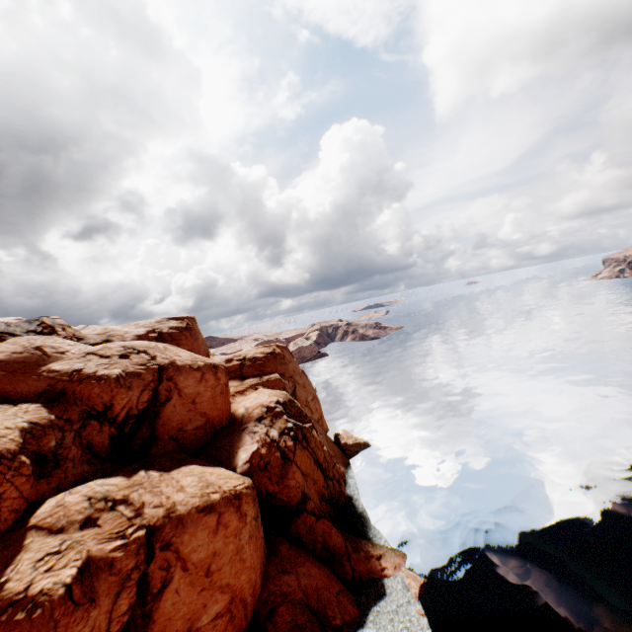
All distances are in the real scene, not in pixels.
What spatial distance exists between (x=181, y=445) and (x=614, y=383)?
71237mm

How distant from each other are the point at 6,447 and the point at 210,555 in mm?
14684

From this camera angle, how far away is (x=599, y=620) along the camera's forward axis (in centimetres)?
2259

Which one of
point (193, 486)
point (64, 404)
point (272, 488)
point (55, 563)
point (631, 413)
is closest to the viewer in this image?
point (55, 563)

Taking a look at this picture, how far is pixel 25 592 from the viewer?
15.5 metres

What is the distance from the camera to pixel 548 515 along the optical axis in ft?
106

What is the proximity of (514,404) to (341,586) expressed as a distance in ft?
150

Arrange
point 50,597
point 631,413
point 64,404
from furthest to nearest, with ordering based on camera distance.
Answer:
point 631,413, point 64,404, point 50,597

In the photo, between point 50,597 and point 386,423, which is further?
point 386,423

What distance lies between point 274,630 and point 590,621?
2261cm

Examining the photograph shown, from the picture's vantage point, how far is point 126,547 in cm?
1841

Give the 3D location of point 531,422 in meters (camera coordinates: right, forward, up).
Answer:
(34.12, 49.97, -16.79)

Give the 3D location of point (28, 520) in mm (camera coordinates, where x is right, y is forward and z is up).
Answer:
(-17194, 18875, -12239)

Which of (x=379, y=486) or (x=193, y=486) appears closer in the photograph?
(x=193, y=486)

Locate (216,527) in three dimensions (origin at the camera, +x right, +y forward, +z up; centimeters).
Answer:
(-707, 2252, -1509)

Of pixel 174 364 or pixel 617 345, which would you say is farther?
pixel 617 345

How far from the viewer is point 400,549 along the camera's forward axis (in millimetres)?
32156

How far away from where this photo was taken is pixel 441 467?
43.8 metres

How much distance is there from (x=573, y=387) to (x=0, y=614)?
75914mm

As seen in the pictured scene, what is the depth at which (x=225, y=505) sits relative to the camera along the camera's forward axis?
23.5 m

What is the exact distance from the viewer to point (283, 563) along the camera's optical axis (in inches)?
1019

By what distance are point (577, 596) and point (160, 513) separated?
104ft

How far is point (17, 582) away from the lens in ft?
51.8
